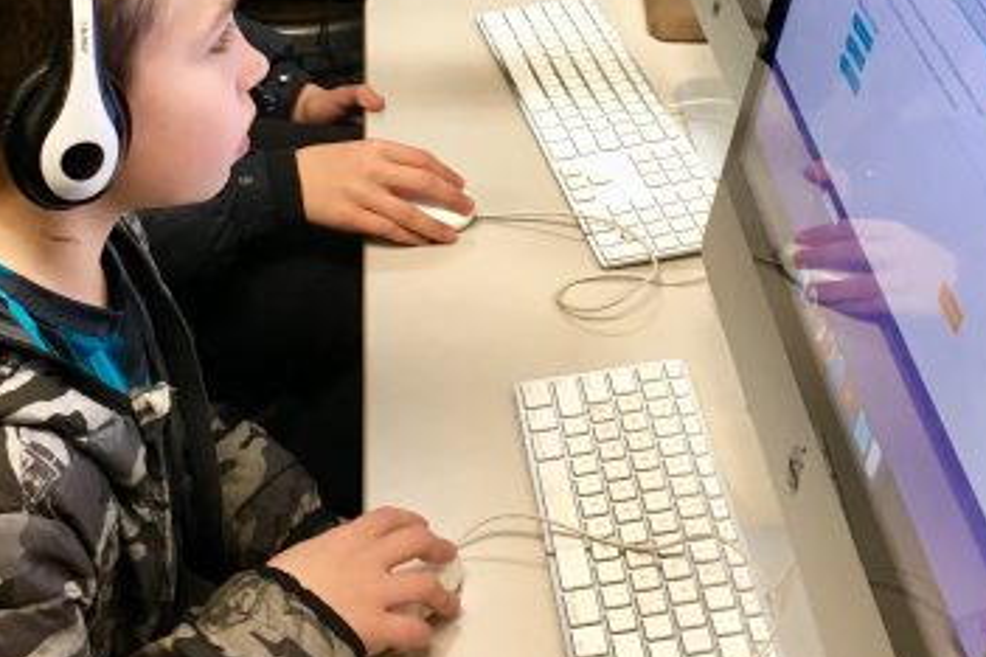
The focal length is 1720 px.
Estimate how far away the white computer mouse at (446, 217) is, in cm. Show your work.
Edges: (419, 210), (470, 224)
Actual size ≈ 4.1 cm
Size in pixels = sqrt((470 - 419)^2 + (224 - 210)^2) = 53 px
Depth = focal length * actual size / size in pixels = 1720 * 4.1 / 53 = 133.1 cm
